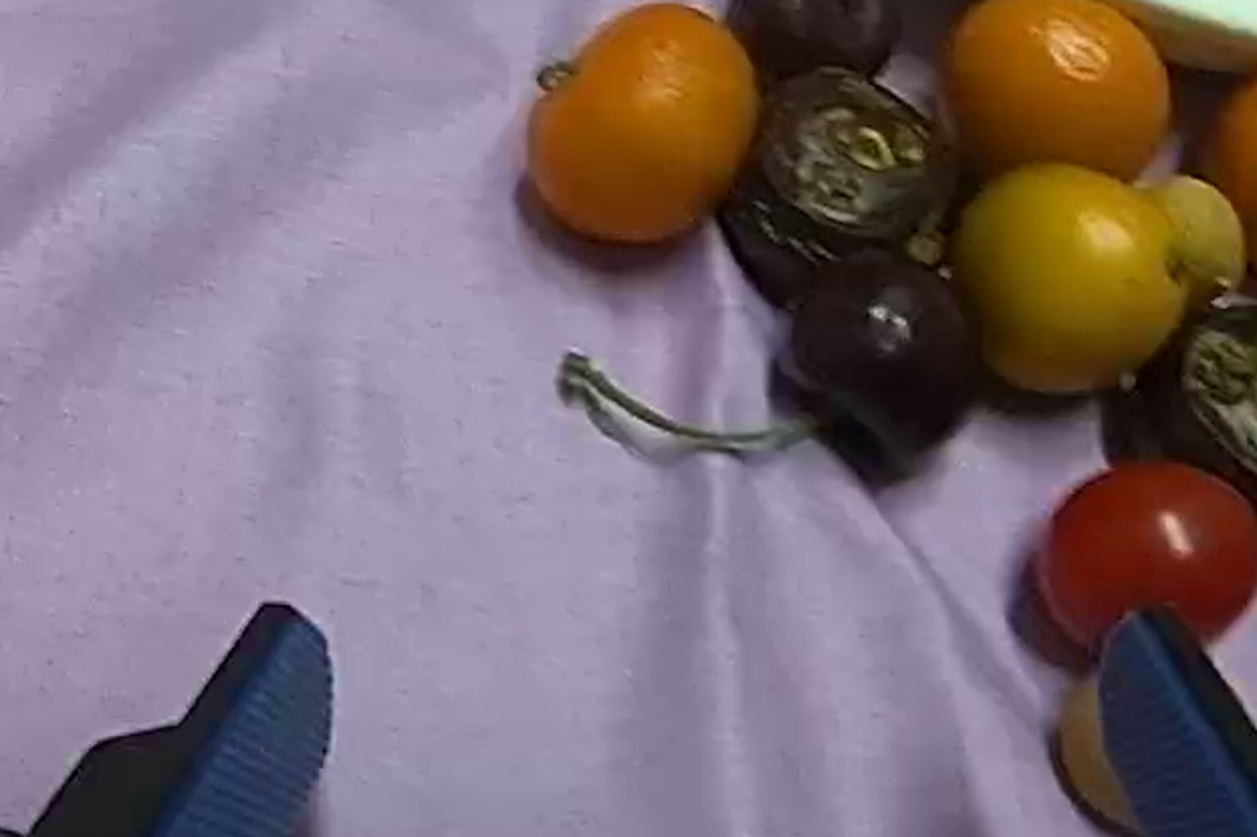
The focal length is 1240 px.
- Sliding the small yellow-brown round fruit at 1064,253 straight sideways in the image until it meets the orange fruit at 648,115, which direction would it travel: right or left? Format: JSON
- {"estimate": "left"}
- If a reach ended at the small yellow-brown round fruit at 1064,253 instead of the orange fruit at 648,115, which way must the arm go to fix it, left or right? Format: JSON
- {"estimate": "left"}
